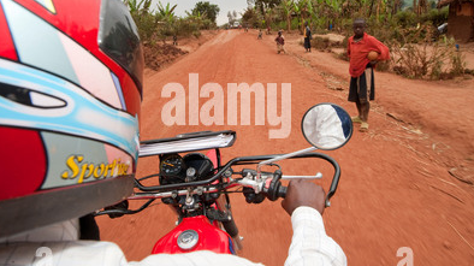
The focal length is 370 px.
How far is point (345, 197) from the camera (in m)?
3.380
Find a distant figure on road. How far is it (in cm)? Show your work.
Position in the image: (363, 70)
Opposite edges: (361, 130), (363, 19)
Size in the image = sqrt((363 - 361)**2 + (130 - 19)**2) = 111 px
Real size ~ 142.0 cm
Depth = focal length * real size / size in the image = 370 * 142.0 / 111 = 473.3 cm
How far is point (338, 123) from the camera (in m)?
1.446
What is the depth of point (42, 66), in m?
1.175
